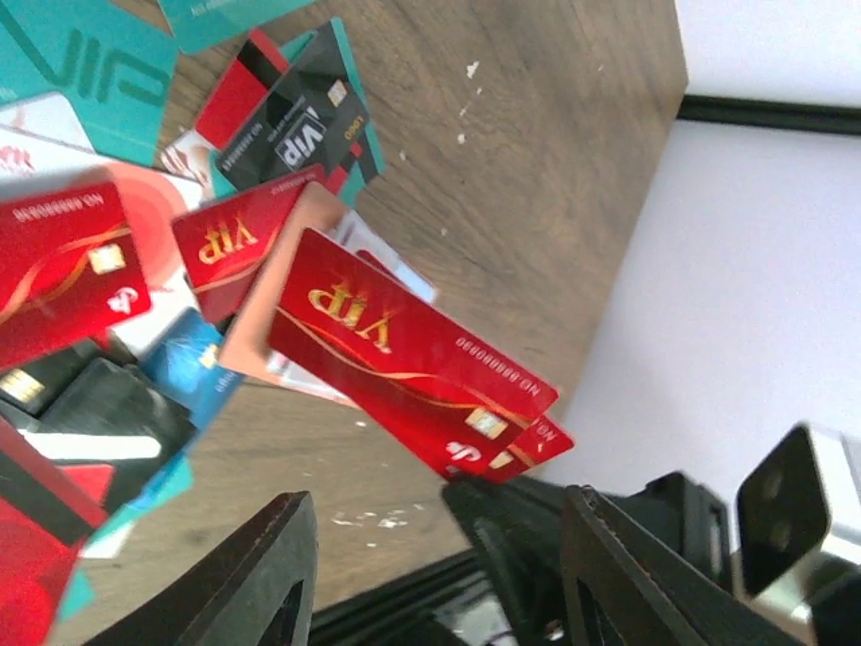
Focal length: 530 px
Q1. Estimate how far the red VIP card located at column 73, row 283 sits to the left or right of the gripper tips. Answer in m. A rough figure will do.
A1. 0.13m to the left

Q2. Still short of the red VIP card located at column 73, row 283 after the jaws advance 0.2m straight ahead?
A2. no

